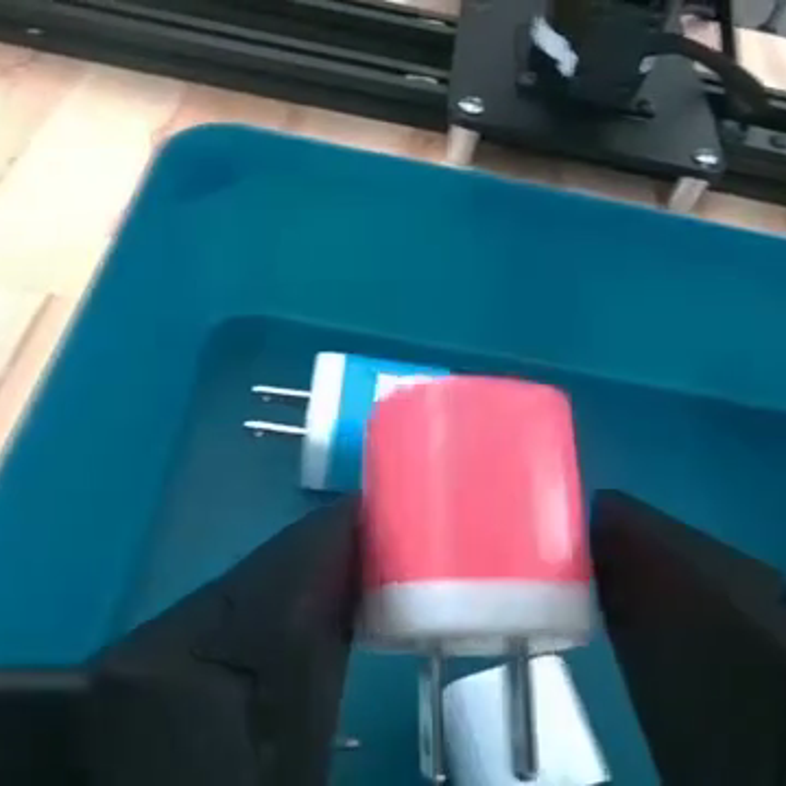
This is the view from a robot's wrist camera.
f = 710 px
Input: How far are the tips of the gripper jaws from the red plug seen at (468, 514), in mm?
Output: 20
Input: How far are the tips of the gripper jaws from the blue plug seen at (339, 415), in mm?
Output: 91
